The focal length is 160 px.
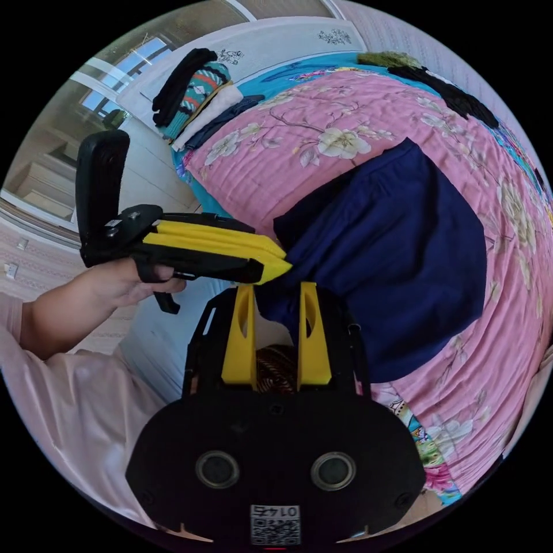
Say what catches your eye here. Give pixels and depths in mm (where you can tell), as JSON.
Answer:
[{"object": "dark blue short sleeve", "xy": [397, 242]}, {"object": "white headboard", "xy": [276, 40]}, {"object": "pink floral quilt", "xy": [271, 155], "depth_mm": 277}]

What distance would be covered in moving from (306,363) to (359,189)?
0.697ft

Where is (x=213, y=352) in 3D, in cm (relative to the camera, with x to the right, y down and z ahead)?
(-3.0, 3.3, 6.9)

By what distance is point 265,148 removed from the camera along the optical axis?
0.943ft

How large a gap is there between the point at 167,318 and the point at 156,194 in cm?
129.0

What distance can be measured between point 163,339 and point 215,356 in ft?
0.837

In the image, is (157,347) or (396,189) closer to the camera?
(396,189)

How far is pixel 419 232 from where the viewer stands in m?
0.152

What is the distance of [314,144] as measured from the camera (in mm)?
241

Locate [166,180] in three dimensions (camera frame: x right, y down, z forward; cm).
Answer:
(-85.7, -79.1, 91.8)

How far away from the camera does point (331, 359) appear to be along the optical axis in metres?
0.066

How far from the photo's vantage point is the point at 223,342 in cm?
7.4

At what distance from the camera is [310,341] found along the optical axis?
0.074 m

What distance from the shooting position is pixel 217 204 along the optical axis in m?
0.369

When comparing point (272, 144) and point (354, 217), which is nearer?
point (354, 217)

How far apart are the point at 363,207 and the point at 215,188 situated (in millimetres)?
344

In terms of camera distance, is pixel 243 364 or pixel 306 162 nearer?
pixel 243 364

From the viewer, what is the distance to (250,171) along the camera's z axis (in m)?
0.293
